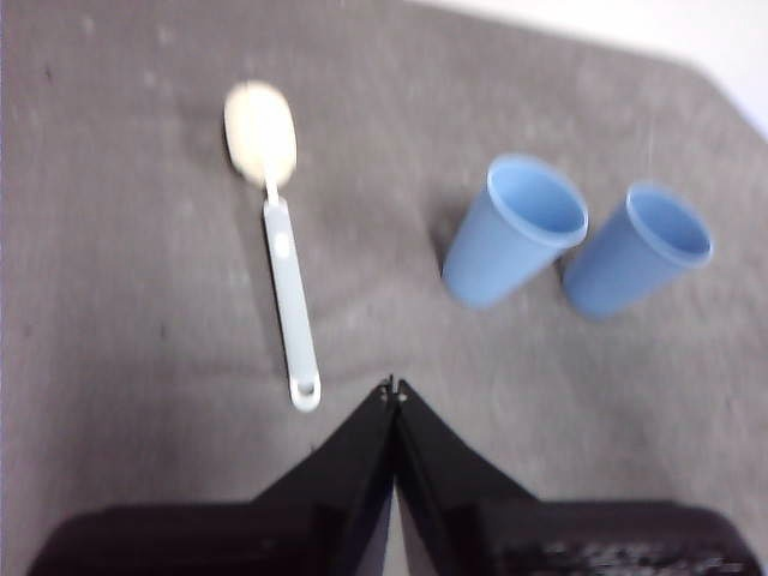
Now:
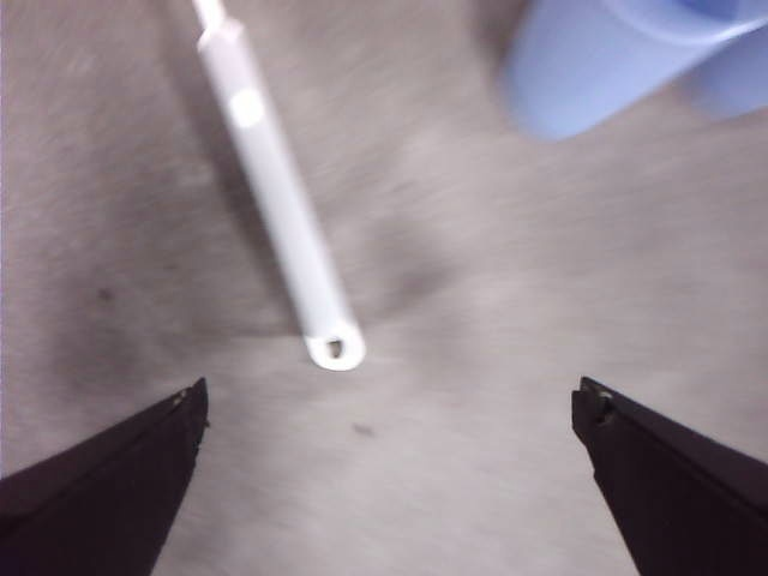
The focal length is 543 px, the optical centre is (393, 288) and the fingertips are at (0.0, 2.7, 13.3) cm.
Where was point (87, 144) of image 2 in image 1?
[177, 249]
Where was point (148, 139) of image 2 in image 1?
[215, 254]
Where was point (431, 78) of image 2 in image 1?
[399, 256]
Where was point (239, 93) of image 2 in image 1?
[280, 234]
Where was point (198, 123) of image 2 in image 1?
[247, 252]
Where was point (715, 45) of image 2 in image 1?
[560, 247]
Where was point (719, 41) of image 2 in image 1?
[561, 245]
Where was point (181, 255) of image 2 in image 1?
[219, 317]
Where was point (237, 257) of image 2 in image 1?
[254, 326]
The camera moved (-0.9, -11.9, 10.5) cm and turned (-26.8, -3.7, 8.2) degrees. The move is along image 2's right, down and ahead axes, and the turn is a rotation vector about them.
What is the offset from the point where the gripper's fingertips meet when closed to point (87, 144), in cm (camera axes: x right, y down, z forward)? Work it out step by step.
Same point in image 1: (177, 249)
Lens distortion: small
Corrected for the turn = (177, 249) rotated by (26.8, 3.7, -8.2) degrees = (166, 4)
Parallax in y = 4 - 144 = -140 px
Pixels from centre = 4 - 288 = -284 px
Depth = (focal length * move down - pixels from centre * move ahead) / parallax = (543 * (-11.9) - (-284) * 10.5) / (-140) = (-6461.7 - (-2982)) / (-140) = -3479.7 / (-140) = 24.9 cm
Right of the camera = (x - centre x) * depth / focal length = (87 - 393) * 24.9 / 543 = -14.0 cm
Down from the camera = (y - centre y) * depth / focal length = (144 - 288) * 24.9 / 543 = -6.6 cm
From the fingertips = (right, down, depth) - fingertips = (-14.0, -6.6, 24.9) - (0.0, 2.7, 13.3) = (-14.0, -9.3, 11.6) cm
Between the fingers? no
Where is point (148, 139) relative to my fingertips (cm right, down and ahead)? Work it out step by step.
Same point in image 1: (215, 254)
Lens distortion: small
Corrected for the turn = (215, 254) rotated by (26.8, 3.7, -8.2) degrees = (208, 3)
Parallax in y = 3 - 139 = -136 px
Pixels from centre = 3 - 288 = -285 px
Depth = (focal length * move down - pixels from centre * move ahead) / parallax = (543 * (-11.9) - (-285) * 10.5) / (-136) = (-6461.7 - (-2992.5)) / (-136) = -3469.2 / (-136) = 25.5 cm
Right of the camera = (x - centre x) * depth / focal length = (148 - 393) * 25.5 / 543 = -11.5 cm
Down from the camera = (y - centre y) * depth / focal length = (139 - 288) * 25.5 / 543 = -7.0 cm
From the fingertips = (right, down, depth) - fingertips = (-11.5, -7.0, 25.5) - (0.0, 2.7, 13.3) = (-11.5, -9.7, 12.2) cm
Between the fingers? no
